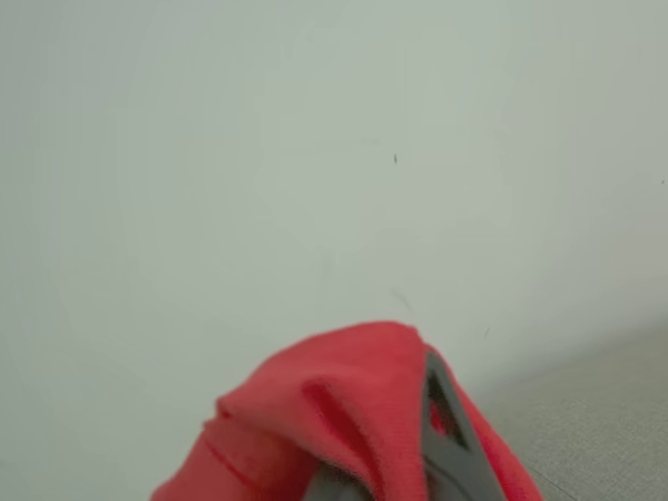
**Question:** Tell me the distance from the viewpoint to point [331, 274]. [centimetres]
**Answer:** 60.6 centimetres

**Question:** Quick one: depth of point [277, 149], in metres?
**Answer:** 0.537 metres

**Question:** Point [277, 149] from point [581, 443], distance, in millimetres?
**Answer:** 432 millimetres

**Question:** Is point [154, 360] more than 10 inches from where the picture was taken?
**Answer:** yes

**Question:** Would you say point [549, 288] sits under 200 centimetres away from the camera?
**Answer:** yes

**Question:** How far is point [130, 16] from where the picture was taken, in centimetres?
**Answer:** 45.1 centimetres

